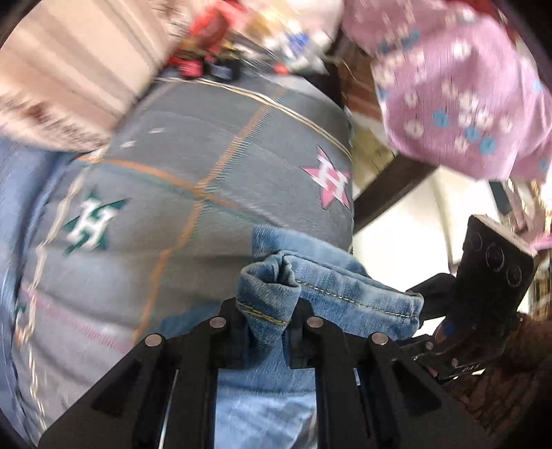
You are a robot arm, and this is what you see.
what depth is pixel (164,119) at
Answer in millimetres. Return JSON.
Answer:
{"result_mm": 296}
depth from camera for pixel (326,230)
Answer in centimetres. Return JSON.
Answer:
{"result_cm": 28.0}
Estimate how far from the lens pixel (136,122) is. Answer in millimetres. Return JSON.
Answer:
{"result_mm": 283}
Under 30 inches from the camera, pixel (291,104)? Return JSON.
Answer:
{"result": true}
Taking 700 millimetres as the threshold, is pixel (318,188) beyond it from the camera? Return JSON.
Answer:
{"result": false}
